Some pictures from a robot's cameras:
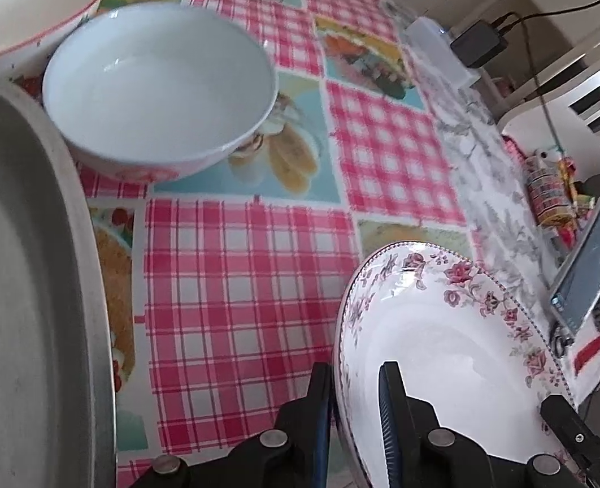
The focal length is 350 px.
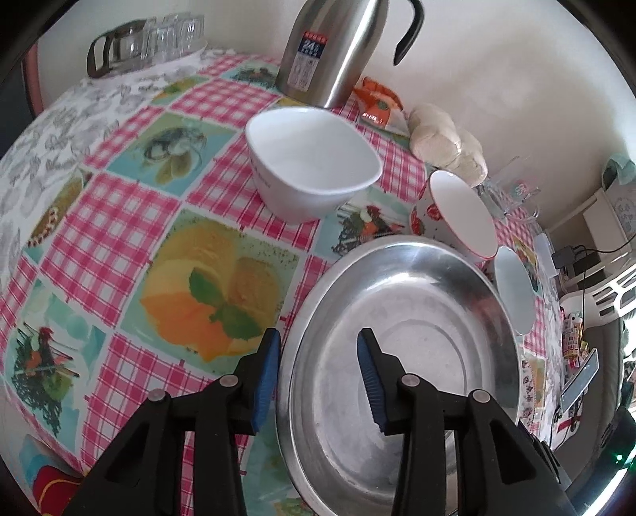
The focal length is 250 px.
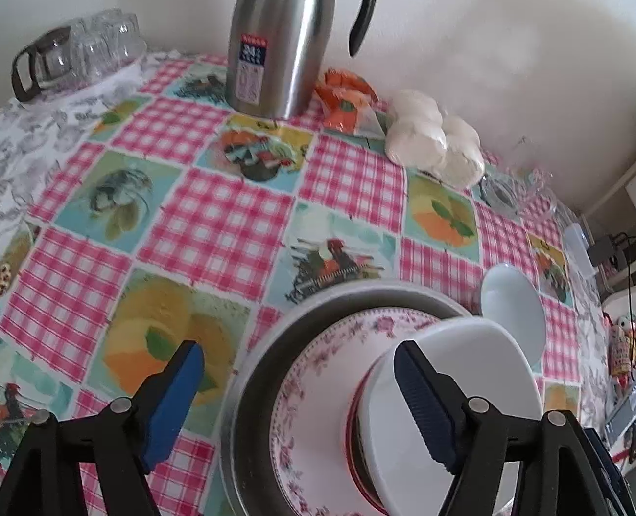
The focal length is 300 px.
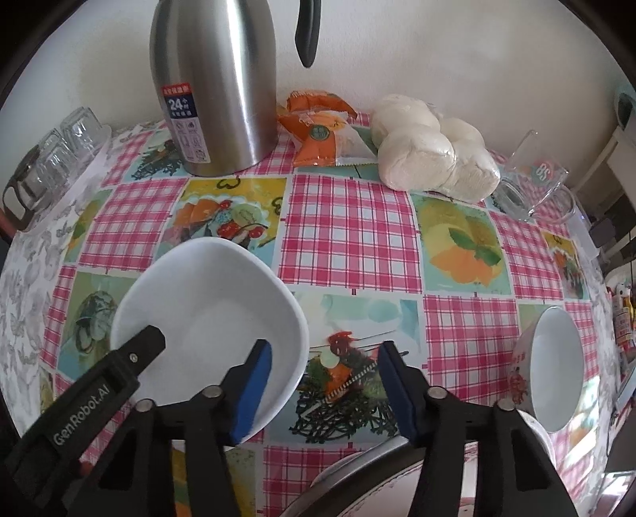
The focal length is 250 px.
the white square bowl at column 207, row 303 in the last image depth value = 7 inches.
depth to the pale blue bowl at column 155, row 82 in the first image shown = 6 inches.
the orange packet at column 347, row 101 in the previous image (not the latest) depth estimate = 14 inches.
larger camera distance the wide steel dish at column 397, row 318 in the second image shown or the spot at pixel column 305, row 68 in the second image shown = The spot at pixel column 305, row 68 in the second image shown.
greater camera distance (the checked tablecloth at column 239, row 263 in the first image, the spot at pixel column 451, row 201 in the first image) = The spot at pixel column 451, row 201 in the first image.
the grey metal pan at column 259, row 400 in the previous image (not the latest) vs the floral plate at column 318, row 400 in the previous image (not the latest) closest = The grey metal pan.
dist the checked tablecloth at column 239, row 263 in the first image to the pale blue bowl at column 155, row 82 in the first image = 4 inches.
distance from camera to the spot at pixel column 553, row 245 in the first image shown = 14 inches.
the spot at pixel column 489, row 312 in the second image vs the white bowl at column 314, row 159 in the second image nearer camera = The spot at pixel column 489, row 312 in the second image.
